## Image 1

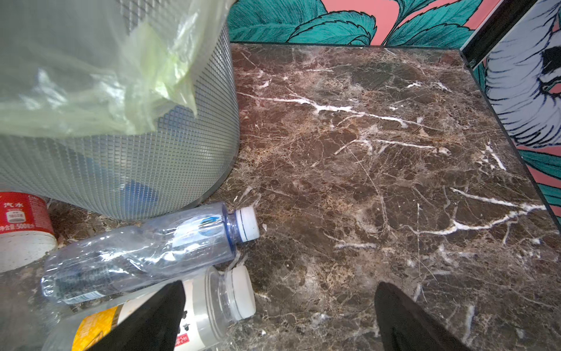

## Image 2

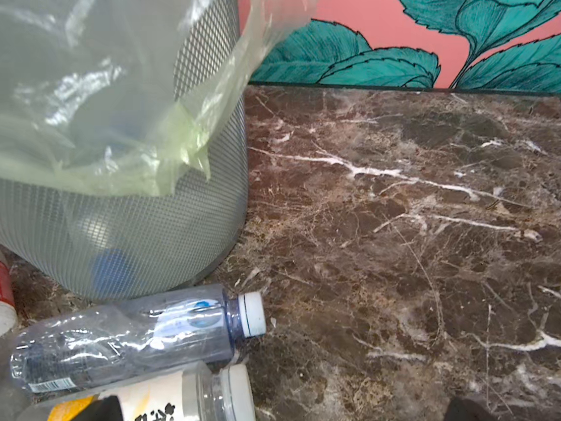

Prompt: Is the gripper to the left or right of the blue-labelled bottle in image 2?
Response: right

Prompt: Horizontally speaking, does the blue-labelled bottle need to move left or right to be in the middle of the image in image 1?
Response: right

